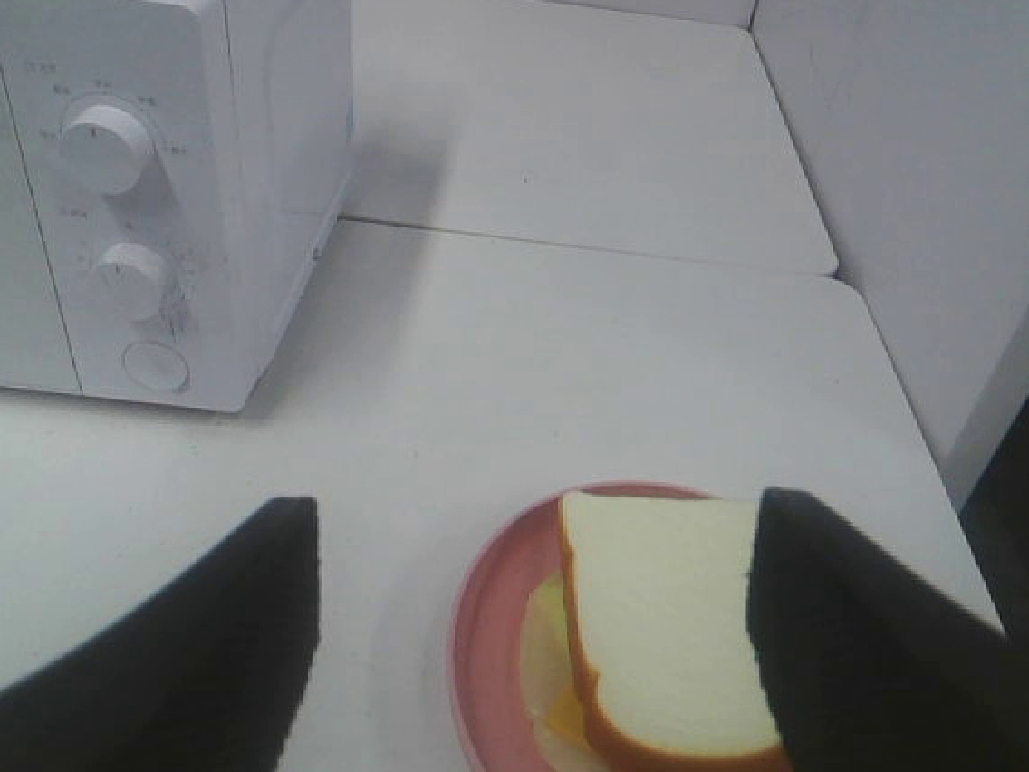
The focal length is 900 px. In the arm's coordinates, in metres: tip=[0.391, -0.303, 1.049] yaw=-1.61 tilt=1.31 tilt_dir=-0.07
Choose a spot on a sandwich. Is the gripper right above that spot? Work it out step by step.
Sandwich: pixel (665, 638)
Where the gripper would land: below the picture
Error right in the picture ≈ 0.087 m
Error up in the picture ≈ 0.154 m
Picture right, in the arm's axes = (cos(yaw), sin(yaw)) = (cos(-1.61), sin(-1.61)) = (-0.039, -0.999)
Picture up, in the arm's axes = (-sin(yaw), cos(yaw)) = (0.999, -0.039)
Move = error right × picture right + error up × picture up = 0.087 × (-0.039, -0.999) + 0.154 × (0.999, -0.039) = (0.150, -0.093) m
New position = tip + move = (0.391, -0.303) + (0.150, -0.093) = (0.541, -0.396) m
Distance to move = √(0.150² + (-0.093)²) = 0.176 m
Lined up (within 0.02 m)? 0.176 ≥ 0.02, so no
